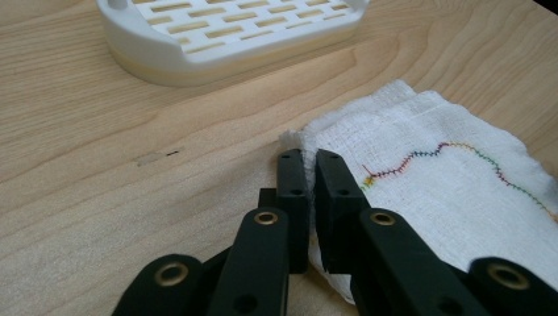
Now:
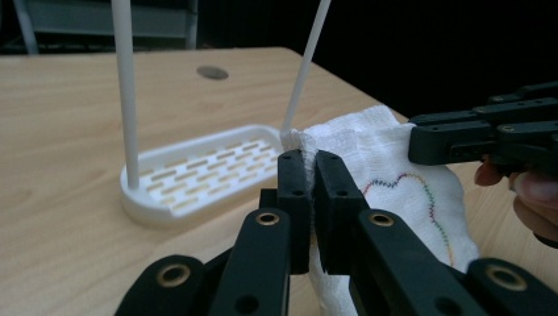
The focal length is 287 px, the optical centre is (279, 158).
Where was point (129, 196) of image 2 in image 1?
[111, 19]
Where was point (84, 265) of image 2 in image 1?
[49, 125]
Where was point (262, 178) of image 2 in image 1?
[320, 28]
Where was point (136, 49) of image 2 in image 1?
out of view
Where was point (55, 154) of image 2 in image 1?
out of view
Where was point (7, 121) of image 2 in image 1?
out of view
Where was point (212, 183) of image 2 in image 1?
[246, 26]
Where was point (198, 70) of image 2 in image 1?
out of view
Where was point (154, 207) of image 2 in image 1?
[154, 39]
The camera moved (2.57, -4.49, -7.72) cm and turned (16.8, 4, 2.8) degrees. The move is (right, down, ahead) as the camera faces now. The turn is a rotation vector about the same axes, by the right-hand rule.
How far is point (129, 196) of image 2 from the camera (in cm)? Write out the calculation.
Same point in image 1: (111, 19)
Lens distortion: small
Without the rotation = (111, 19) rotated by (-16.8, -4, -2.8) degrees = (95, 117)
Shift in y = 117 - 196 = -79 px
Pixels from centre = 117 - 158 = -41 px
Depth = (focal length × move down - pixels from centre × move ahead) / shift = (287 × (-4.49) - (-41) × (-7.72)) / (-79) = (-1288.63 - 316.52) / (-79) = -1605.15 / (-79) = 20.3 cm
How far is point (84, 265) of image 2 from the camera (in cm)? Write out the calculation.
Same point in image 1: (49, 125)
Lens distortion: small
Without the rotation = (49, 125) rotated by (-16.8, -4, -2.8) degrees = (11, 223)
Shift in x = 11 - 84 = -73 px
Pixels from centre = 11 - 279 = -268 px
Depth = (focal length × move right - pixels from centre × move ahead) / shift = (287 × 2.57 - (-268) × (-7.72)) / (-73) = (737.59 - 2068.96) / (-73) = -1331.37 / (-73) = 18.2 cm
